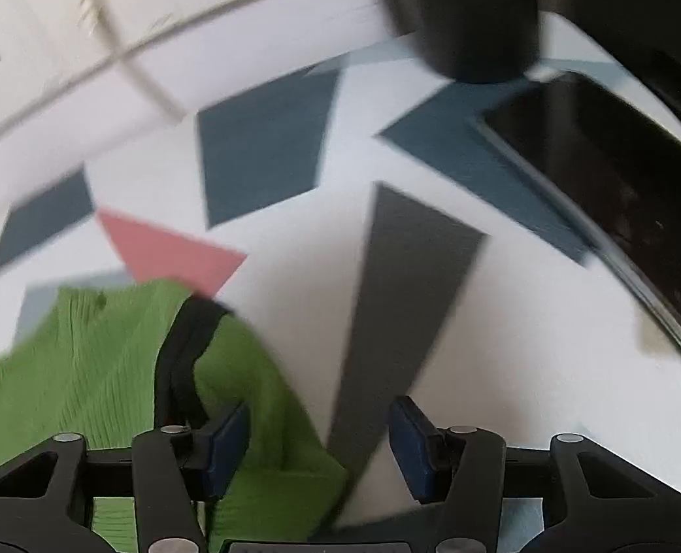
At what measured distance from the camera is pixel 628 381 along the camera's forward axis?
153 millimetres

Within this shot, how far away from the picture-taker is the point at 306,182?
24.7 centimetres

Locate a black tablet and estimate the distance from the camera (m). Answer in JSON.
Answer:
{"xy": [642, 216], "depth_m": 0.174}

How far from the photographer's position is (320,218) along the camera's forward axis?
0.753 ft

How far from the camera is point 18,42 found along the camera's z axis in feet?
0.796

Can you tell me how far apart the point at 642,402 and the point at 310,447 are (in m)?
0.121

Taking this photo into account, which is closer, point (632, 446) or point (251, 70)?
point (632, 446)

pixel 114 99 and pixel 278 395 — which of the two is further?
pixel 114 99

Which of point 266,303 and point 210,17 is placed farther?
point 210,17

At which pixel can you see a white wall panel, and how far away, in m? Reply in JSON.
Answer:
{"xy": [132, 0], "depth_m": 0.247}

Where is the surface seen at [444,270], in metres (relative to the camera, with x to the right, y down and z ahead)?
(0.043, -0.003, 0.198)

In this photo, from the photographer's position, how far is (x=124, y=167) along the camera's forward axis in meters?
0.308

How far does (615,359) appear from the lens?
15.9 cm

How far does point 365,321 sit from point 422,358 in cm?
2.8

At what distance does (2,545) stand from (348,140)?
24.1cm

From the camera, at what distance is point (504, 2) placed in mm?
214

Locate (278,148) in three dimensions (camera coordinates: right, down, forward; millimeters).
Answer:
(-34, -72, 269)

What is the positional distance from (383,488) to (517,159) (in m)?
0.151

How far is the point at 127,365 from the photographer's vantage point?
19.8cm
